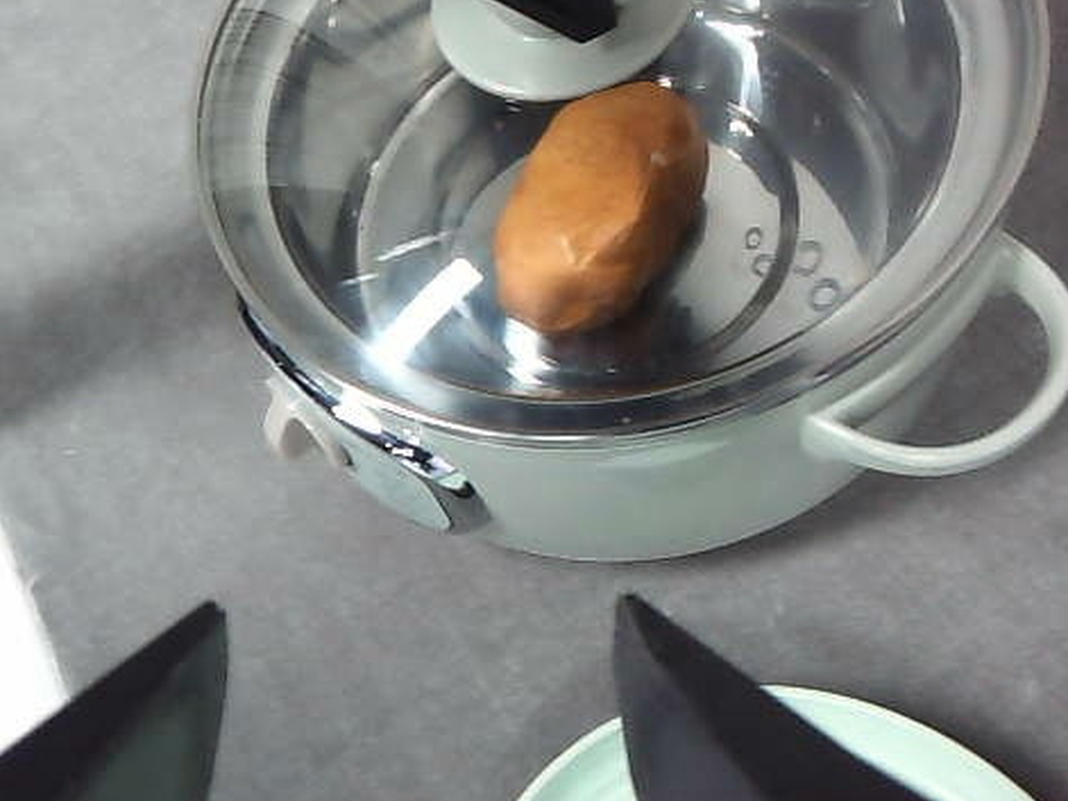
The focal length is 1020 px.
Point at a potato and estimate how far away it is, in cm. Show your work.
Location: (602, 209)
Opposite edges: (540, 331), (662, 87)
Size in pixels = √((662 − 540)² + (331 − 87)²) = 273 px
Real size ≈ 8.9 cm
Depth = focal length × real size / size in pixels = 1020 × 8.9 / 273 = 33.3 cm
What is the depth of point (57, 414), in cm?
46.6
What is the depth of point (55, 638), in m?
0.423
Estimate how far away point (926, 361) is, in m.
0.266
